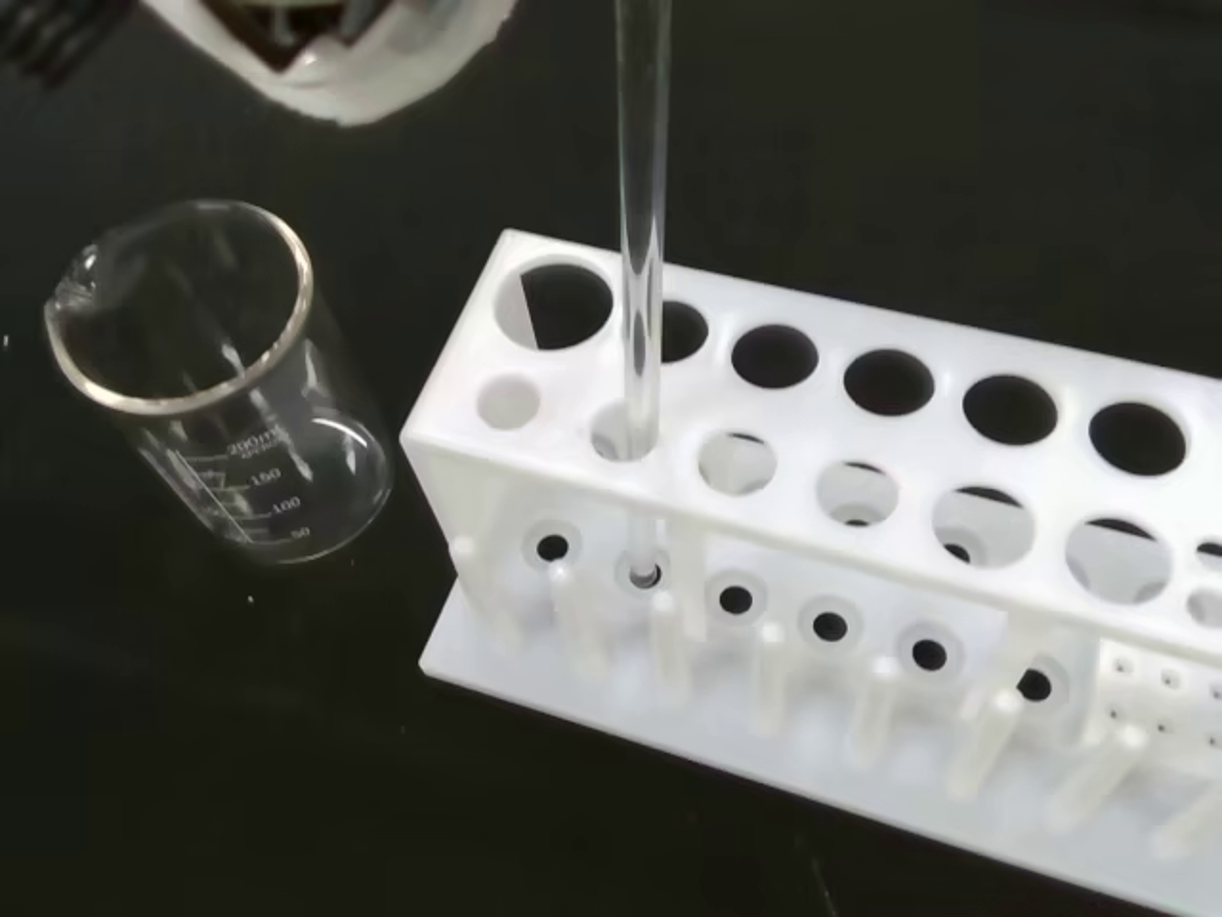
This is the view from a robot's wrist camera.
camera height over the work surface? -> The camera is at 32.6 cm.
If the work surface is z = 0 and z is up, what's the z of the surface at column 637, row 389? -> It's 10.6 cm up.
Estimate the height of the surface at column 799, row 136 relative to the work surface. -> Its height is 0.0 cm.
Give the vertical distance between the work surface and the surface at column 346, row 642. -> It's 0.0 cm up.
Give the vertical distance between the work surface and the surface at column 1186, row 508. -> It's 8.7 cm up.
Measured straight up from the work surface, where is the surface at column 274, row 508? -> It's 3.7 cm up.
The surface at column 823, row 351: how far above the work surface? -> Its height is 8.6 cm.
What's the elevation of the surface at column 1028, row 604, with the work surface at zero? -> It's 8.7 cm up.
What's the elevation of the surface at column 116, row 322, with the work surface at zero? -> It's 7.5 cm up.
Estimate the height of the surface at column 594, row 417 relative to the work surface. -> Its height is 8.7 cm.
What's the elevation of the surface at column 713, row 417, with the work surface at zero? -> It's 8.7 cm up.
